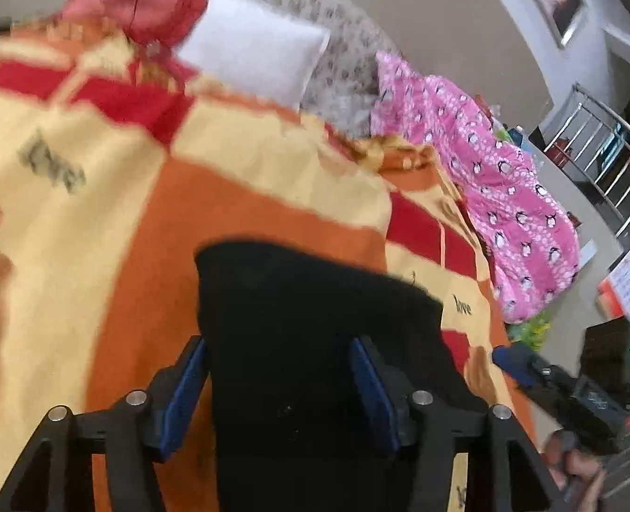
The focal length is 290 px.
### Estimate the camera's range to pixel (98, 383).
9 cm

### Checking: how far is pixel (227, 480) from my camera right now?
8 cm

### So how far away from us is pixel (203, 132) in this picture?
21 cm

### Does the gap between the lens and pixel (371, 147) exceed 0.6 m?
yes

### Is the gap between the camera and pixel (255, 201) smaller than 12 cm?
no

